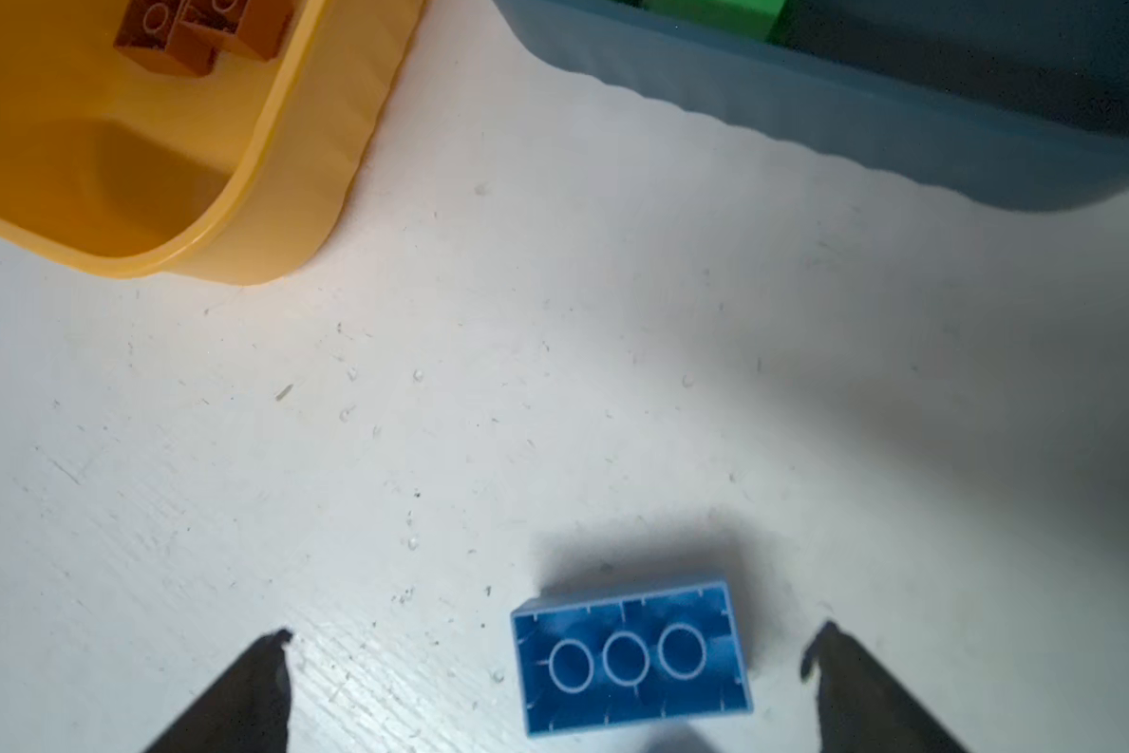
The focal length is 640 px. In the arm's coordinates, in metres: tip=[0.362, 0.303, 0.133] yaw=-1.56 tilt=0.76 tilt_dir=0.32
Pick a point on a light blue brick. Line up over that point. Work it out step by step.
Light blue brick: at (630, 658)
Going straight down, the gripper lands at: (650, 563)
Gap right in the image ≈ -0.005 m
Gap up in the image ≈ -0.022 m
Image right, in the arm's axes = (cos(yaw), sin(yaw)) = (cos(-1.56), sin(-1.56)) = (0.011, -1.000)
Image up, in the arm's axes = (-sin(yaw), cos(yaw)) = (1.000, 0.011)
Move = gap right · image right + gap up · image up = -0.005 · (0.011, -1.000) + (-0.022) · (1.000, 0.011) = (-0.022, 0.005) m
Goal = tip + move = (0.362, 0.303) + (-0.022, 0.005) = (0.340, 0.308) m
Length of the move = √((-0.022)² + 0.005²) = 0.023 m
Lined up already (within 0.02 m)? 0.023 ≥ 0.02, so no
